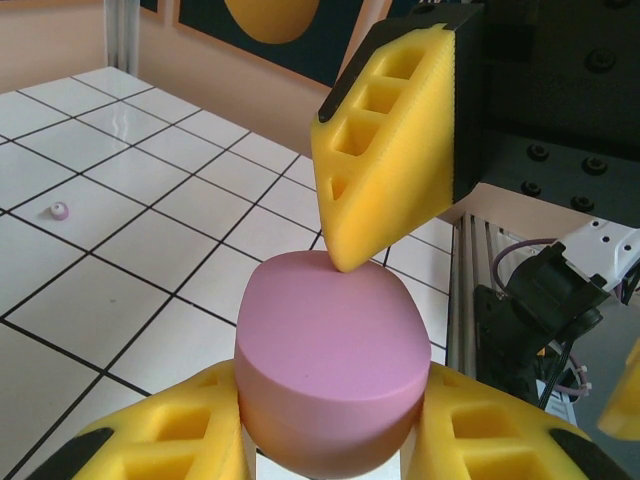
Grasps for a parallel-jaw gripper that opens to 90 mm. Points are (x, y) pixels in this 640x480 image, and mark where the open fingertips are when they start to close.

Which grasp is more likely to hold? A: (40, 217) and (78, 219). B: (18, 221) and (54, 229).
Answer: A

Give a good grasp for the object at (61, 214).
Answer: [[43, 211], [77, 218]]

